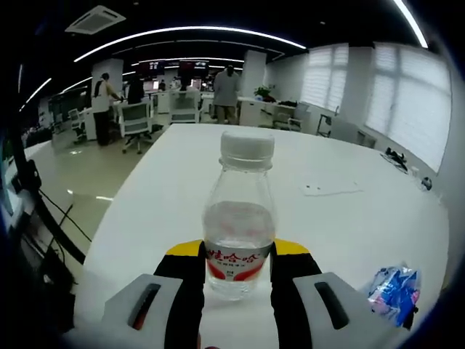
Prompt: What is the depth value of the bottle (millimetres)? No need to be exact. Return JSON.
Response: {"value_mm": 86}

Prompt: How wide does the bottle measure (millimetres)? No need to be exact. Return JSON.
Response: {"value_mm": 44}

